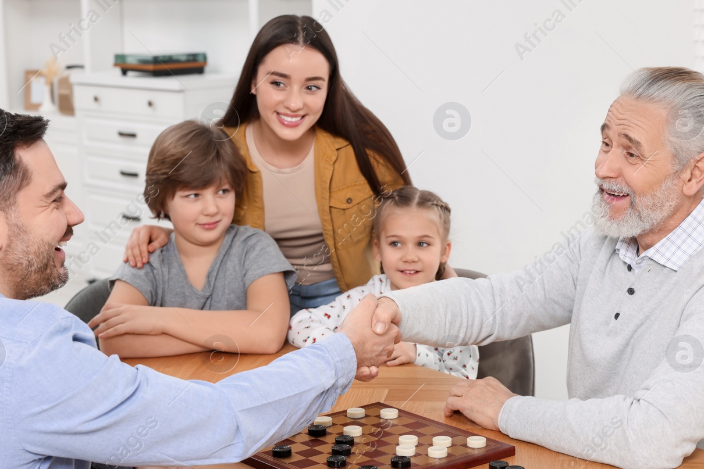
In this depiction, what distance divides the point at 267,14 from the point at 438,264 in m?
2.50

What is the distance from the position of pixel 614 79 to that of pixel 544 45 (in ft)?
0.92

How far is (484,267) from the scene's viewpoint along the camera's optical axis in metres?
3.46

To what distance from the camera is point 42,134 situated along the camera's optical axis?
4.31 ft

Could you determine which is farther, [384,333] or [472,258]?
[472,258]

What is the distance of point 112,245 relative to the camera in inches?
201

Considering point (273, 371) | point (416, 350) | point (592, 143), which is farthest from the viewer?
point (592, 143)

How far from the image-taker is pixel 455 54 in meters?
3.39

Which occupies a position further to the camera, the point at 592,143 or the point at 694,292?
the point at 592,143

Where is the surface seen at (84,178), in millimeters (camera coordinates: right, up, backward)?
(-1532, 320, -5041)

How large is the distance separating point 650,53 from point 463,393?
1.78 metres

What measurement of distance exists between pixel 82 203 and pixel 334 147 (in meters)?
3.09

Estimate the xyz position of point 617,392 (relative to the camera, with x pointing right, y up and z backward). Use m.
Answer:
(0.51, -0.30, -1.69)

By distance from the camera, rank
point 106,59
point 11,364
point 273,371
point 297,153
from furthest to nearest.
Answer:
point 106,59 → point 297,153 → point 273,371 → point 11,364

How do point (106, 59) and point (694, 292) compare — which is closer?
point (694, 292)

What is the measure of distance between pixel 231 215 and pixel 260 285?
0.21 m

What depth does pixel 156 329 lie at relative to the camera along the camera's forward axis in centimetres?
206

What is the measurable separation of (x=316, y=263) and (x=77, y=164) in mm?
3093

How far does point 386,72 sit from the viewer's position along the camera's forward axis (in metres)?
3.57

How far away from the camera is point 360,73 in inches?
143

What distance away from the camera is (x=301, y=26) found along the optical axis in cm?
245

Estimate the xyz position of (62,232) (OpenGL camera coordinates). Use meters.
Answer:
(-0.43, 0.00, -1.31)

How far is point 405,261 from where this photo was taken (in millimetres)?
2331
